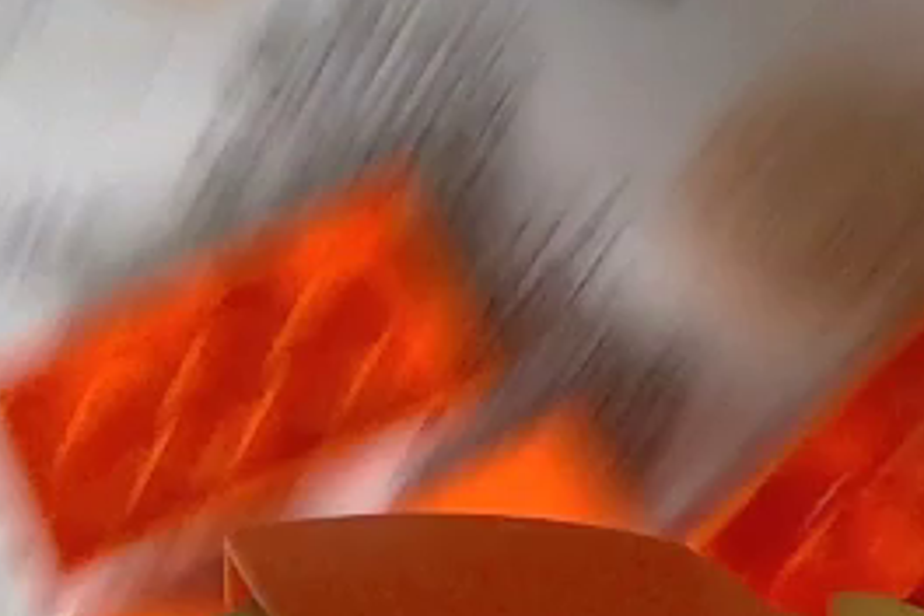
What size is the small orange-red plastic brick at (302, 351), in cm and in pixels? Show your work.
Physical size ≈ 6.3 cm
Endpoints: (25, 479), (458, 280)
Apparent size = sqrt((458 - 25)^2 + (479 - 280)^2) = 477 px
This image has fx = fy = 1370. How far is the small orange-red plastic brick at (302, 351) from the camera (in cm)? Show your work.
Distance from the camera = focal length * physical size / apparent size = 1370 * 6.3 / 477 = 18.1 cm
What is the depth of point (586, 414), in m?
0.193
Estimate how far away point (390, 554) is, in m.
0.096
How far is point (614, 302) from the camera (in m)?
0.194
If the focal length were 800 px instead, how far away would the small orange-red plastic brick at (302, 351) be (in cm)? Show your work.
Distance from the camera = focal length * physical size / apparent size = 800 * 6.3 / 477 = 10.6 cm
